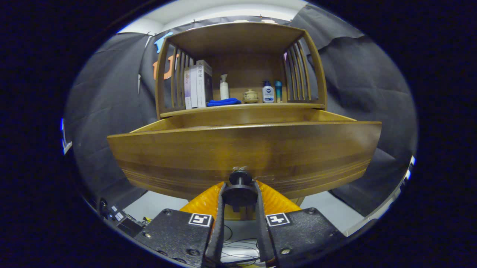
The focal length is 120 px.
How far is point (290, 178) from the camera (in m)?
0.15
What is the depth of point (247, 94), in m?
0.56
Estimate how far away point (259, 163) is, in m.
0.14
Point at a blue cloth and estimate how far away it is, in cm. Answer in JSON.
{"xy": [232, 101], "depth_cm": 49.9}
